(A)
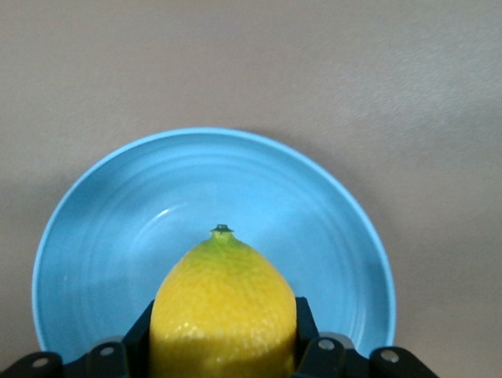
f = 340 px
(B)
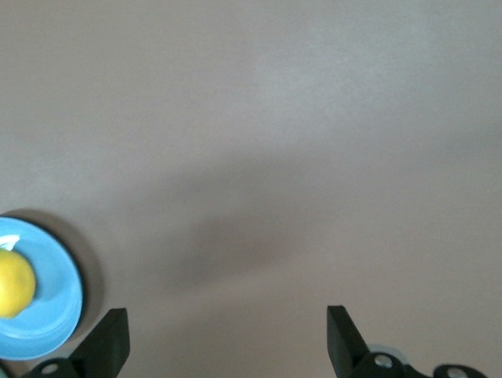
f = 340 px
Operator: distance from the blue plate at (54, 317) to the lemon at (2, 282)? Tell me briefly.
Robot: Approximately 91 mm.
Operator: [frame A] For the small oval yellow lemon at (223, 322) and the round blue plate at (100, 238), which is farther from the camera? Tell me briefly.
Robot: The round blue plate is the more distant one.
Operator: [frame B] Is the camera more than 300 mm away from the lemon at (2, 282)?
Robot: yes
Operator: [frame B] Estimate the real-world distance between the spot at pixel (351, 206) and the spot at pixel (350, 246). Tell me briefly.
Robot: 50 mm or so.
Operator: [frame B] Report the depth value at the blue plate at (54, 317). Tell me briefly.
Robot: Estimated at 460 mm.
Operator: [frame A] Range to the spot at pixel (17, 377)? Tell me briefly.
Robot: 98 mm, roughly.
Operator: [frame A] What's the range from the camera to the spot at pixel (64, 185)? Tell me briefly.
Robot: 210 mm, roughly.
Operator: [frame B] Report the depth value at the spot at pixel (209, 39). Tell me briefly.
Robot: It's roughly 390 mm from the lens.
